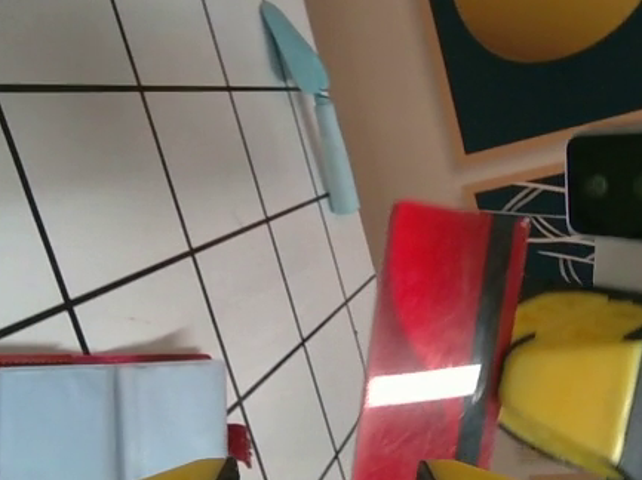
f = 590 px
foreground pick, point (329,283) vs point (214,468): point (214,468)
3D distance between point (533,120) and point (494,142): 4.3 cm
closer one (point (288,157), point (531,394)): point (531,394)
